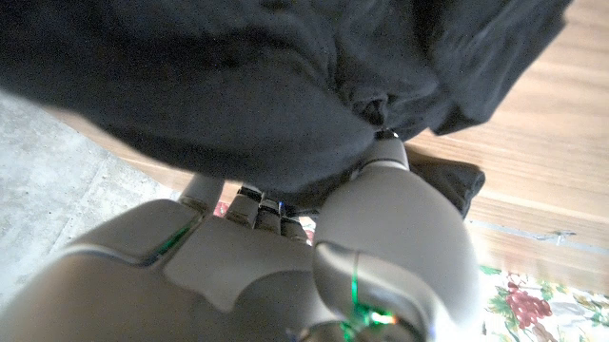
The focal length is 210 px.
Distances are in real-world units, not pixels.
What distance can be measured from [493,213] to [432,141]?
0.389 feet

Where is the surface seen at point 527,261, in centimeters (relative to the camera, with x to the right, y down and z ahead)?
(29.6, 10.3, 27.5)

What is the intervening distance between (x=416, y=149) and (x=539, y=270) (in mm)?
344

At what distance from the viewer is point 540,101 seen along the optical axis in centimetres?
8.9

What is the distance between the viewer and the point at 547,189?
0.14 metres

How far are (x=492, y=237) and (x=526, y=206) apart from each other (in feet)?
0.28

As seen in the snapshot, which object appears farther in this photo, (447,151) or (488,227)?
(488,227)

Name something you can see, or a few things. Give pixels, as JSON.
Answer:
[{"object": "shorts", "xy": [238, 85]}]

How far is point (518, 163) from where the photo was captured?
0.407 ft

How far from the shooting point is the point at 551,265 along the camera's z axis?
0.27m

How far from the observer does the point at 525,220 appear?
181 millimetres

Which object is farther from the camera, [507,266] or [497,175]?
[507,266]

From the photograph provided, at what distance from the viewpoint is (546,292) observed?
0.40m

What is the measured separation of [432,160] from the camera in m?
0.14

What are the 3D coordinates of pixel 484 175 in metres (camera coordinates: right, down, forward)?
(0.120, 0.000, 0.137)

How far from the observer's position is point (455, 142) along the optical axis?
4.71 inches

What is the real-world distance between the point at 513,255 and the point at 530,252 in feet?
0.08
